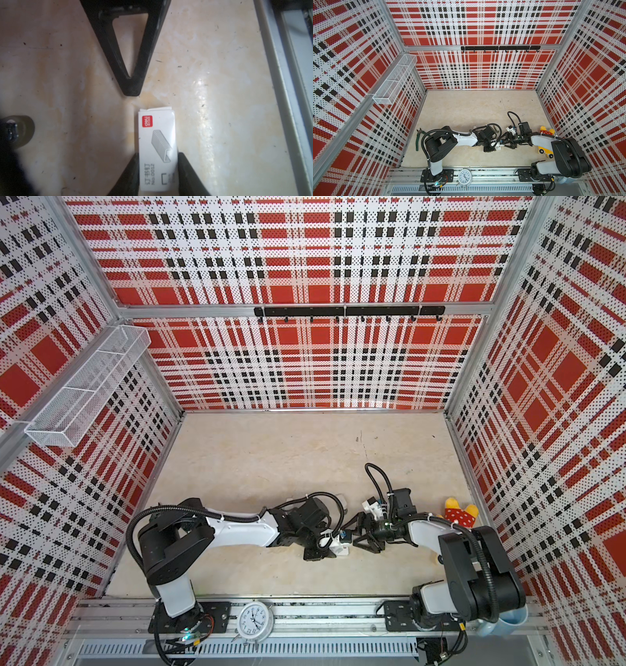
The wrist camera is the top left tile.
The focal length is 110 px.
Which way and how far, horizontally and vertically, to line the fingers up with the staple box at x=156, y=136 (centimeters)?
left 0.1 and up 2.3

